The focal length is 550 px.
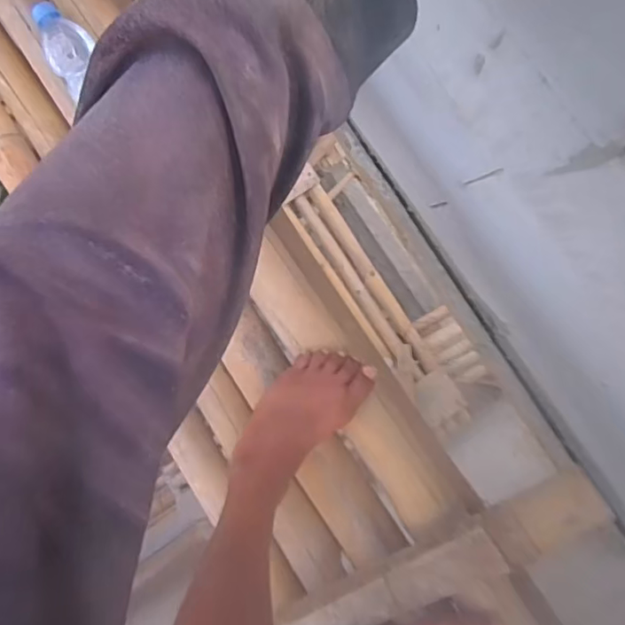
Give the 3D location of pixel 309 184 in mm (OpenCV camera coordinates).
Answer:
(-16, -511, 2109)

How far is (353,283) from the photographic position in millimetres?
2228

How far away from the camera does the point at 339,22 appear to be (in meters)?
0.173

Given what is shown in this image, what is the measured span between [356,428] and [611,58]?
540 mm

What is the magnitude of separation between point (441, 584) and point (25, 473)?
67.4 cm

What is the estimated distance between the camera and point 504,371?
1.403m

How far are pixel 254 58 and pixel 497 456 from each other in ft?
7.323

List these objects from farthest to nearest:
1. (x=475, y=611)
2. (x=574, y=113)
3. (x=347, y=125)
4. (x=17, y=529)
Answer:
(x=347, y=125) > (x=475, y=611) > (x=574, y=113) > (x=17, y=529)

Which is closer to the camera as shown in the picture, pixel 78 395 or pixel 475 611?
pixel 78 395

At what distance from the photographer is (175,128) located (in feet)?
0.500

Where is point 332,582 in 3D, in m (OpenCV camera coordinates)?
(0.018, 0.335, 0.792)

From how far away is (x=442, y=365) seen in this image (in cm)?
226.9

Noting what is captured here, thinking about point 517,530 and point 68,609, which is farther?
point 517,530

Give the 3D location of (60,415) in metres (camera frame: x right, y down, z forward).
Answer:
(-0.064, 0.025, 0.140)

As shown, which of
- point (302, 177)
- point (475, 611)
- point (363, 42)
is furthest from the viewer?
point (302, 177)

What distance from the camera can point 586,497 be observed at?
814 mm

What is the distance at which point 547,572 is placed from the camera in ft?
5.108

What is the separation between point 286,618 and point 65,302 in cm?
75.1

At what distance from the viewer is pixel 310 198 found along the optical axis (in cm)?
216.9

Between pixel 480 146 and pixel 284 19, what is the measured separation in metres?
0.468

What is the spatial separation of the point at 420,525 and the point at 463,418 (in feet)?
5.115

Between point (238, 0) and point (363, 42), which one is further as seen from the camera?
point (363, 42)

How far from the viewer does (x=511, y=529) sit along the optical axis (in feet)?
2.686
